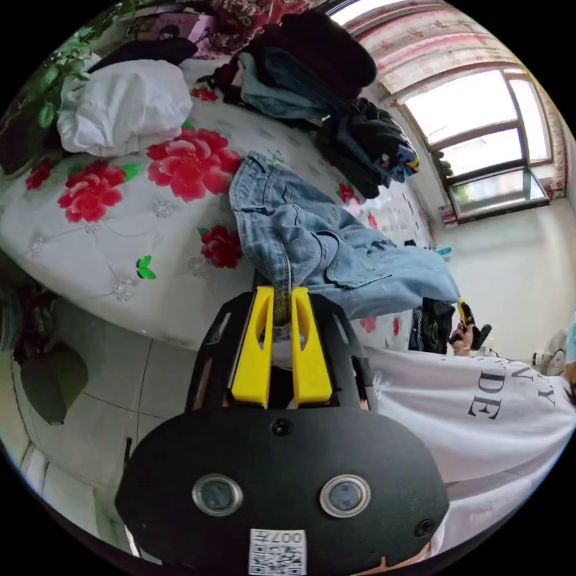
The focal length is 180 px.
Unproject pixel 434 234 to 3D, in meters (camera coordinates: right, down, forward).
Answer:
(2.279, -0.816, 2.197)

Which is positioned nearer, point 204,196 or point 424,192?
point 204,196

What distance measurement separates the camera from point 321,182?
54.7cm

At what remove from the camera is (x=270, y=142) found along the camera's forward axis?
0.433 meters

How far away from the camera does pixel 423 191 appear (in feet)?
5.992

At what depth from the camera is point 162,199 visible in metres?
0.257

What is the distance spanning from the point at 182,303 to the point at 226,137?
1.340 ft

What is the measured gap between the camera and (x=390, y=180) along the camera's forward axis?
649 mm

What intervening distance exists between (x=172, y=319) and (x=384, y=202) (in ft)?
3.825

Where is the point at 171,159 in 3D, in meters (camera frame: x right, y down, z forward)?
(-0.236, -0.259, 0.265)

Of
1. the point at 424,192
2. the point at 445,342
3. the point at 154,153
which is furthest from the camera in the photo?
the point at 424,192

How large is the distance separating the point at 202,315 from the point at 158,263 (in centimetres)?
11.3

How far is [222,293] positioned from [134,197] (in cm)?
24.2

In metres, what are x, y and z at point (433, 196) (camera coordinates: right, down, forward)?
(2.029, -1.254, 1.832)

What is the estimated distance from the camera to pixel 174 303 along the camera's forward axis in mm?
256

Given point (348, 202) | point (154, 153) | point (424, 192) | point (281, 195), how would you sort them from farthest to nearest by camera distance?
point (424, 192) → point (348, 202) → point (281, 195) → point (154, 153)

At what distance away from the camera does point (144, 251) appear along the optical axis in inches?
9.14

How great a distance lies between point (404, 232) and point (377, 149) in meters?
0.792

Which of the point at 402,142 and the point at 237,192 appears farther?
the point at 402,142

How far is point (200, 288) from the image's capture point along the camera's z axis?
28.4 cm

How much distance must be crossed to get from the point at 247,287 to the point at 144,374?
1.012m

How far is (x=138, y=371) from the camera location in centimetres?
77.1

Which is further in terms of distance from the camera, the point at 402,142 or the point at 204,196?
the point at 402,142
